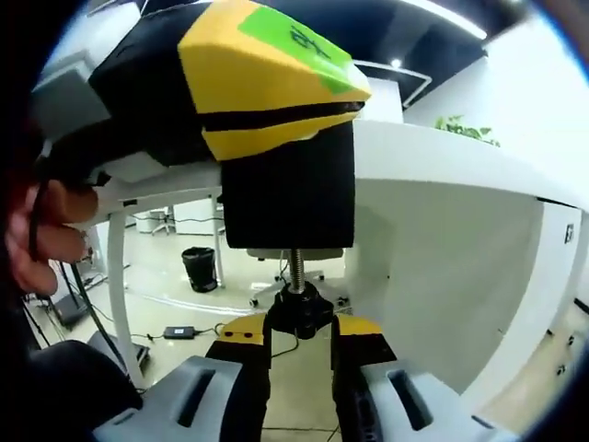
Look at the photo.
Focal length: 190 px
Determine whether the point at x=334, y=293 or the threaded screw at x=296, y=268 is closer to the camera. The threaded screw at x=296, y=268.
With the black clamp at x=288, y=189 as zero, what's the depth of the black knob at x=300, y=313, in mm? 28 millimeters.
distance from camera to the point at x=195, y=232, in mm? 2715 millimeters.
Quick one: depth of the point at x=156, y=296, in mm? 1073 millimeters.
